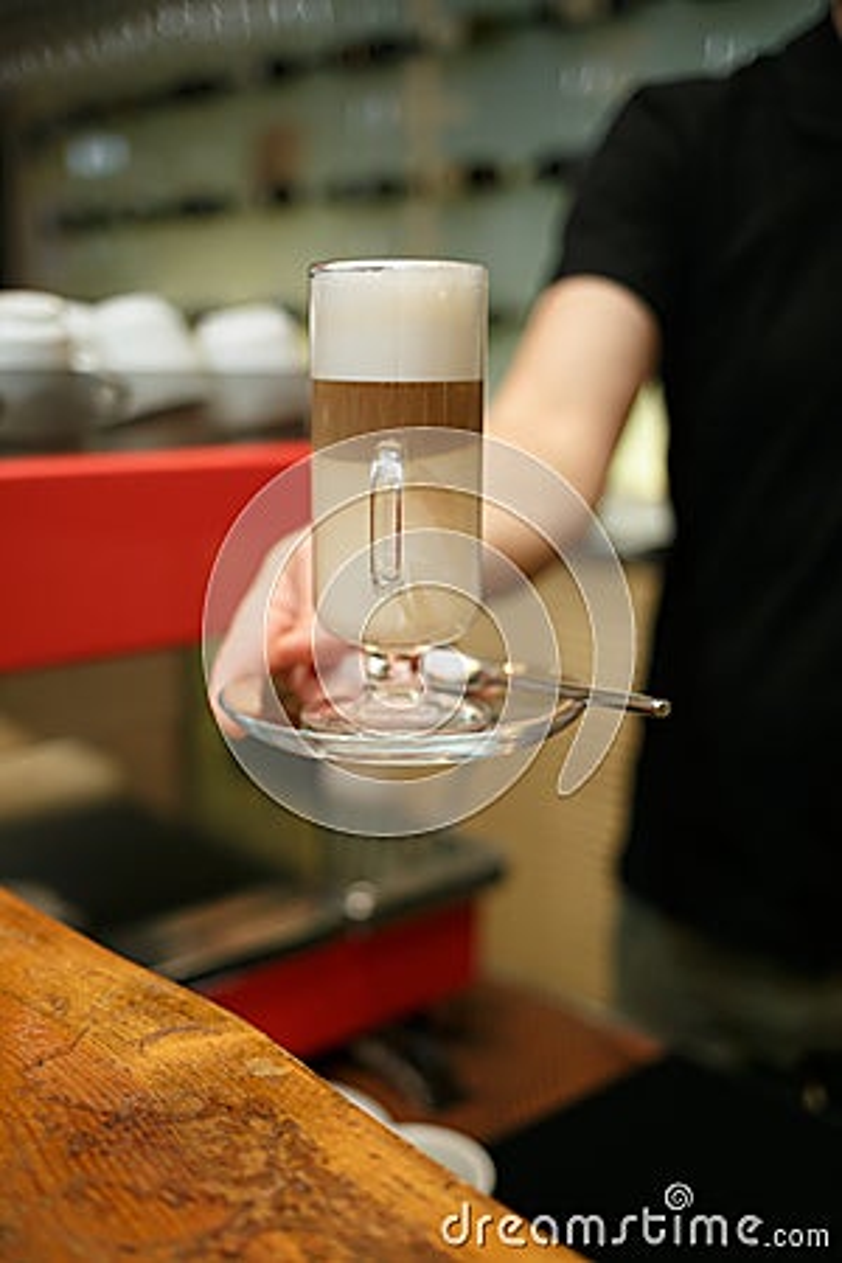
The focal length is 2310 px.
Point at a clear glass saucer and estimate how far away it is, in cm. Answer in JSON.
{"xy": [402, 747], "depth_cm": 76.7}
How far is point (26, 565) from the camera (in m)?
1.153
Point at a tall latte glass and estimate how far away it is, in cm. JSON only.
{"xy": [397, 478], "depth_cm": 77.0}
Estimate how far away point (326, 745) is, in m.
0.779
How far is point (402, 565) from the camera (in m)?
0.779
